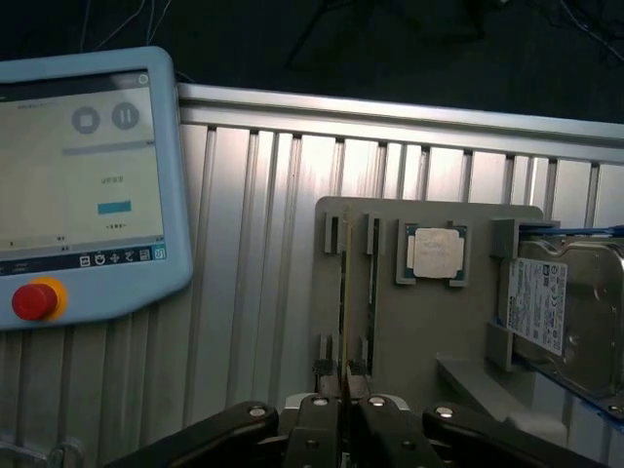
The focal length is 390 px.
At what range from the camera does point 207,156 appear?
35.7 centimetres

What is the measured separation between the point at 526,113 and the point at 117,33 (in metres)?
1.28

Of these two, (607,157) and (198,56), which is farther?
(198,56)

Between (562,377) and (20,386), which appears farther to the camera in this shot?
(20,386)

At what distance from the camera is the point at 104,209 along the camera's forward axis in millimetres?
325

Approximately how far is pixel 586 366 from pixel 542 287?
0.209 feet

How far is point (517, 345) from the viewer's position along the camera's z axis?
0.31 m

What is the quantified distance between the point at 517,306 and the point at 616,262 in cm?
10.8

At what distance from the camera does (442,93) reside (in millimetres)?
1147

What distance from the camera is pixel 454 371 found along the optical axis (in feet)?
1.05

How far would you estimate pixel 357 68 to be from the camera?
114.4 centimetres

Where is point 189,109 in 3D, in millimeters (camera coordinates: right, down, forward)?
(-113, -120, 355)

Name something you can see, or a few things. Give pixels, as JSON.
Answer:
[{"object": "ram", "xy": [342, 293]}]

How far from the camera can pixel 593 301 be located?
230mm

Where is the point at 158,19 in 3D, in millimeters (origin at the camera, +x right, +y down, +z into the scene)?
(-468, -675, 1166)

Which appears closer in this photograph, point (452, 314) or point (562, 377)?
point (562, 377)

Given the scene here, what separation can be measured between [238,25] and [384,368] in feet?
3.75

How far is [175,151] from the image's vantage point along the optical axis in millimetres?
325
